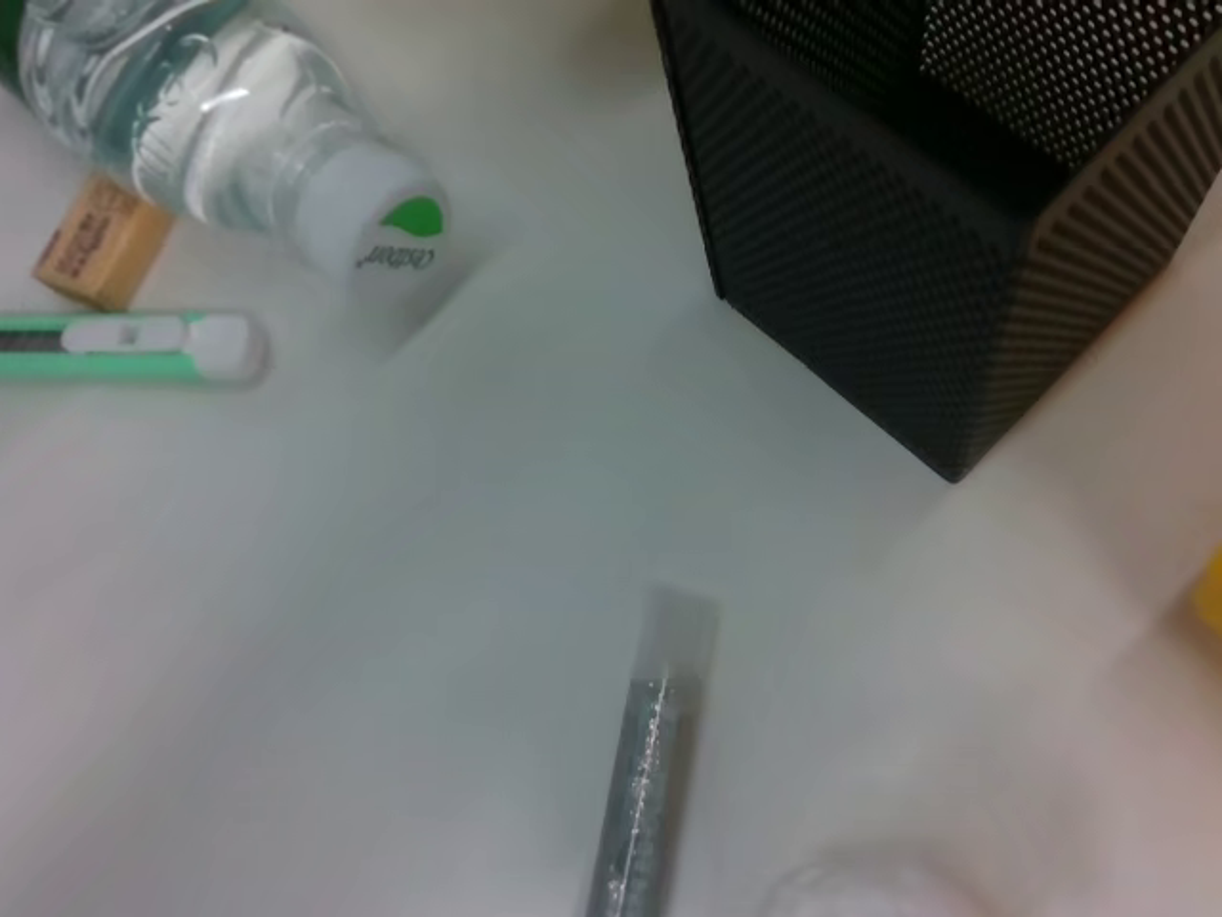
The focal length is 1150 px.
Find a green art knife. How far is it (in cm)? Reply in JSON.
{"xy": [134, 344], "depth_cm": 28.6}
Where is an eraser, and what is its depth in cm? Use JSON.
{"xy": [88, 237], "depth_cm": 29.8}
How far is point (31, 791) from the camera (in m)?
0.258
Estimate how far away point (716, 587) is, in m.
0.247
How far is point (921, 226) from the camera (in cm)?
16.4
